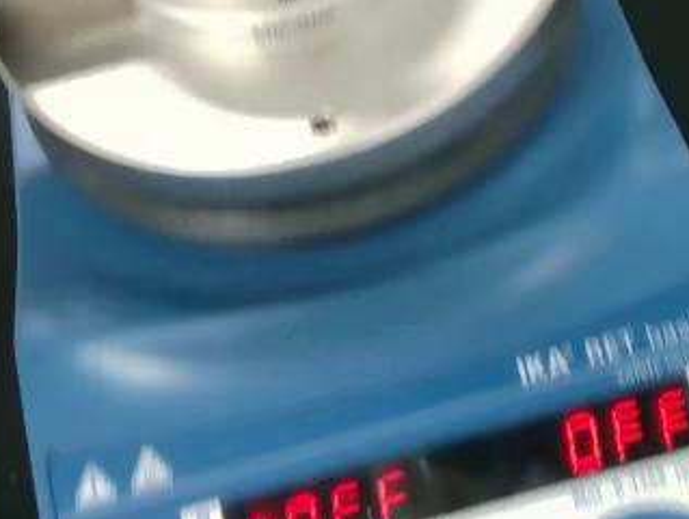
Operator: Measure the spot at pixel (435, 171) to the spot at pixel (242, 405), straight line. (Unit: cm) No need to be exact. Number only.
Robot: 7
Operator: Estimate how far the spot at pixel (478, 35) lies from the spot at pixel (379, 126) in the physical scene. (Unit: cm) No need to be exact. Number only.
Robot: 3
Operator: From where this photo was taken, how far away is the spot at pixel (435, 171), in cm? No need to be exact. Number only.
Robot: 30
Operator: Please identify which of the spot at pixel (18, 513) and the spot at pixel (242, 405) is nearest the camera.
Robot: spot at pixel (242, 405)
